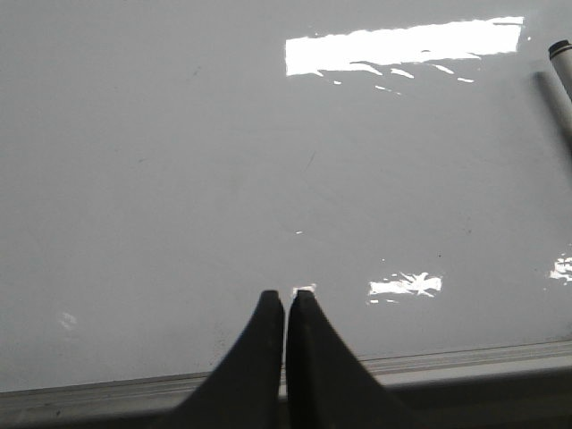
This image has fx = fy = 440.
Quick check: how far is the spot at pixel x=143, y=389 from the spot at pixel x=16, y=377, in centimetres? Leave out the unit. 7.2
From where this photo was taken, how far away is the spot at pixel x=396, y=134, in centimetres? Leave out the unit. 30.0
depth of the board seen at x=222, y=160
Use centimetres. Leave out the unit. 28.9
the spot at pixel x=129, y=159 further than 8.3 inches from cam Yes
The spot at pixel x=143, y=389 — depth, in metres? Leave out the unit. 0.247
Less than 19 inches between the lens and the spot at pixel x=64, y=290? Yes
